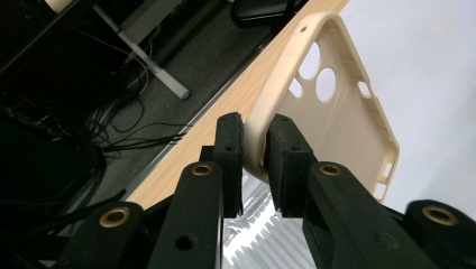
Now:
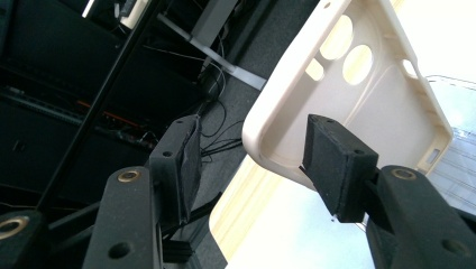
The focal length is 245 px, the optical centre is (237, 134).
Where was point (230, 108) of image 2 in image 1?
[149, 108]
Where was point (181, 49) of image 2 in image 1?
[105, 36]
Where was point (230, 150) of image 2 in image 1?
[141, 149]
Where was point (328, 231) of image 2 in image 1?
hidden
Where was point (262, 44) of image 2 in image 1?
[190, 54]
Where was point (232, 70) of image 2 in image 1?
[157, 71]
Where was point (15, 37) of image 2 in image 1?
out of view
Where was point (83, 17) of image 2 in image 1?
out of view
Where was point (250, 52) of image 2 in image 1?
[178, 58]
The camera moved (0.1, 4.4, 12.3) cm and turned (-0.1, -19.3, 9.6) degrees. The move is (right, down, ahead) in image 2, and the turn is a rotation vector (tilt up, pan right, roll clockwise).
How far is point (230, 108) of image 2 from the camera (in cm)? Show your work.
In image 1: (149, 108)
Lens distortion: small
Without the rotation = (149, 108) rotated by (0.1, 19.3, -9.6) degrees = (232, 117)
Disparity in y = 117 − 108 = 9 px, too small to triangulate
Depth by eye ≈ 147.5 cm
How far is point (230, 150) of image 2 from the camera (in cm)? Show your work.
In image 1: (141, 149)
Lens distortion: small
Without the rotation = (141, 149) rotated by (0.1, 19.3, -9.6) degrees = (231, 156)
Disparity in y = 156 − 150 = 6 px, too small to triangulate
Depth by eye ≈ 133.8 cm
